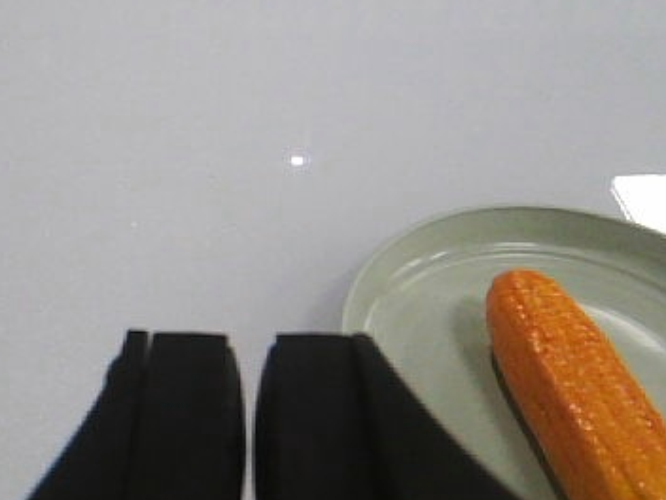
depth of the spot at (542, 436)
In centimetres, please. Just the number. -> 36.8
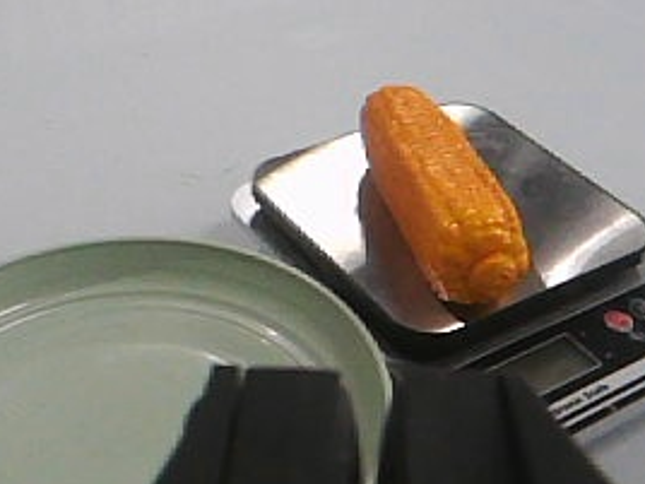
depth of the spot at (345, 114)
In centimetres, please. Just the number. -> 65.1
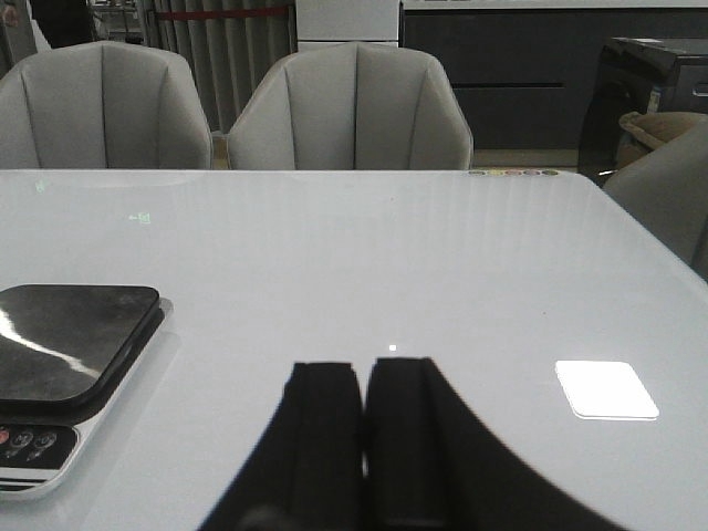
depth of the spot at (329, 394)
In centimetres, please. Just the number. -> 10.0
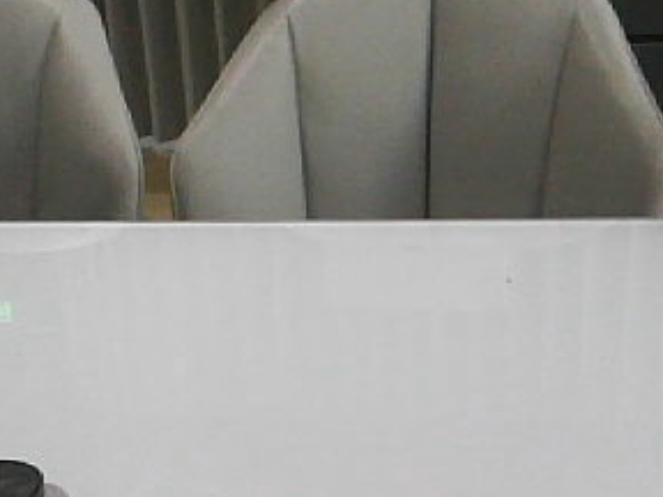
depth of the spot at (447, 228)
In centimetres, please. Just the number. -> 86.8
